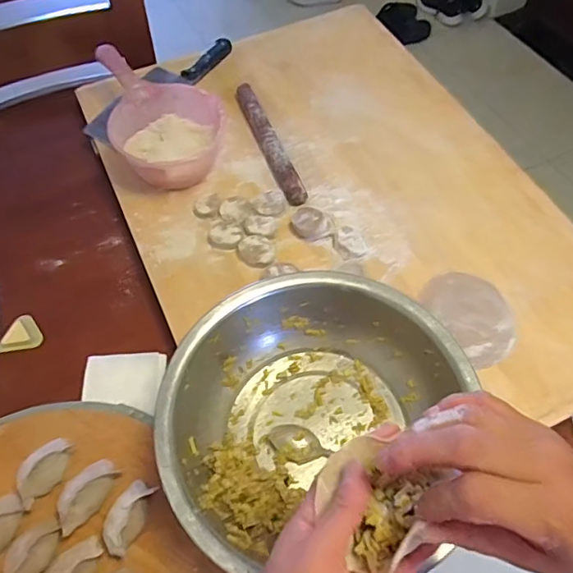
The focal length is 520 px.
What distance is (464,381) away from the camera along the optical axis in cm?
51.8

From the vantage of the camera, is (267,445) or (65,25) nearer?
(267,445)

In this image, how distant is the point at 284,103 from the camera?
838mm

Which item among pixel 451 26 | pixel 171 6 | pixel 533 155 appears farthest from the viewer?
pixel 171 6

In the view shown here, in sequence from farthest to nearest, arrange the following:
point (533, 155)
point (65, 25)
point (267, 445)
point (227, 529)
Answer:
1. point (533, 155)
2. point (65, 25)
3. point (267, 445)
4. point (227, 529)

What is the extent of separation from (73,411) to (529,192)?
0.665 m

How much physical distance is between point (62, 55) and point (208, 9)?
1833 millimetres

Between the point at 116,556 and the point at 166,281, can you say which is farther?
the point at 166,281

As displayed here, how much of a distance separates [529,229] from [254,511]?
50.6cm

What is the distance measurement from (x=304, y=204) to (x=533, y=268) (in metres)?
0.308

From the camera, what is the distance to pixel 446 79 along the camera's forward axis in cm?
227.4

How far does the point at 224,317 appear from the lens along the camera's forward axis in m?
0.554

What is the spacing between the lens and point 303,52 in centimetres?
89.6

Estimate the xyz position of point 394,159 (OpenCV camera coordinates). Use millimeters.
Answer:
(159, -187, 771)

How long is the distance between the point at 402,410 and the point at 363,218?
27.2 cm

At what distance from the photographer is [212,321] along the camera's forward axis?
1.793ft

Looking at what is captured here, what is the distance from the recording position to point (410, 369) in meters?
0.578

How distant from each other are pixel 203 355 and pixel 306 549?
0.987 feet

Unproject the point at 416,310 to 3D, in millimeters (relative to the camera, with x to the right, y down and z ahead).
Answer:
(138, 26, 553)

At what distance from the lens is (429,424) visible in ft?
0.883

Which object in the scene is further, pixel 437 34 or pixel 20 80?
pixel 437 34

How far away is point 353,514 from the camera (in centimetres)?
28.4

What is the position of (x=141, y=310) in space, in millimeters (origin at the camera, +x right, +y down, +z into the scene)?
(-193, 32, 695)
